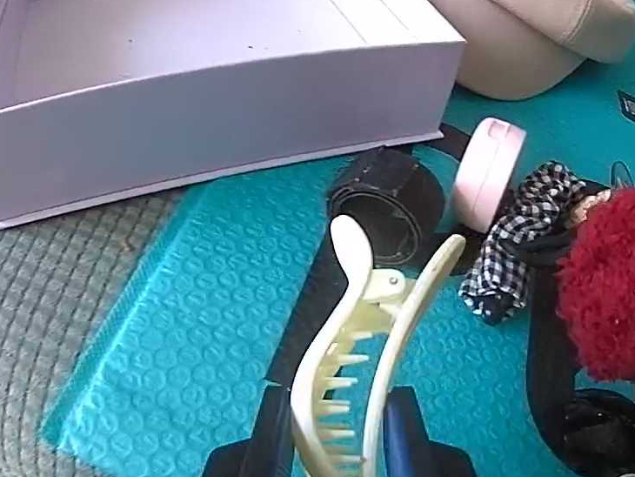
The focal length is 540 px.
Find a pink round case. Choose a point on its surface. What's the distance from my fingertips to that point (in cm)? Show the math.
Where the fingertips would meet: at (337, 397), depth ~ 13.1 cm
Pink round case: at (491, 161), depth ~ 23.7 cm
Ahead = object depth - fingertip depth = 23.7 - 13.1 = 10.6 cm
Right of the fingertips ~ 7.0 cm
Down from the fingertips ~ -7.9 cm
Straight-line distance = sqrt(ahead**2 + right**2 + down**2) = sqrt(10.6**2 + 7.0**2 + (-7.9)**2) = 15.0 cm
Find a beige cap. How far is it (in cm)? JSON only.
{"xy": [512, 0], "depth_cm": 31.8}
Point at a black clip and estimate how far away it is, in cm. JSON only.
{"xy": [625, 435], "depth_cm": 19.3}
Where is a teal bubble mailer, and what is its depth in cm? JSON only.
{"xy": [190, 322], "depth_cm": 21.7}
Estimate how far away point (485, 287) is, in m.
0.236
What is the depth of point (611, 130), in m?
0.363
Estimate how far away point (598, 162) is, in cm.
33.5
